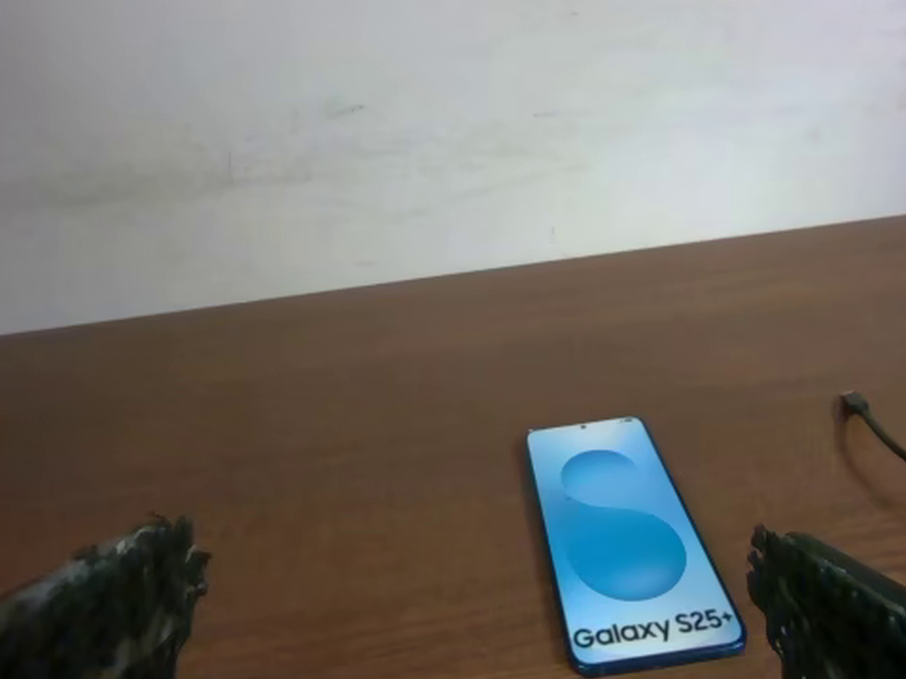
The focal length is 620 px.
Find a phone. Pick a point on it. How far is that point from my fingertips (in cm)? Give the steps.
Where the fingertips would meet: at (483, 558), depth ≈ 9.5 cm
Phone: at (649, 613), depth ≈ 26.9 cm
Ahead = object depth − fingertip depth = 26.9 − 9.5 = 17.4 cm
Right of the fingertips ≈ 7.2 cm
Down from the fingertips ≈ 8.6 cm
Straight-line distance = √(ahead² + right² + down²) = √(17.4² + 7.2² + 8.6²) = 20.7 cm
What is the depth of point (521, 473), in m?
0.367
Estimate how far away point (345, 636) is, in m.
0.283
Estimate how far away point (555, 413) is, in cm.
41.6
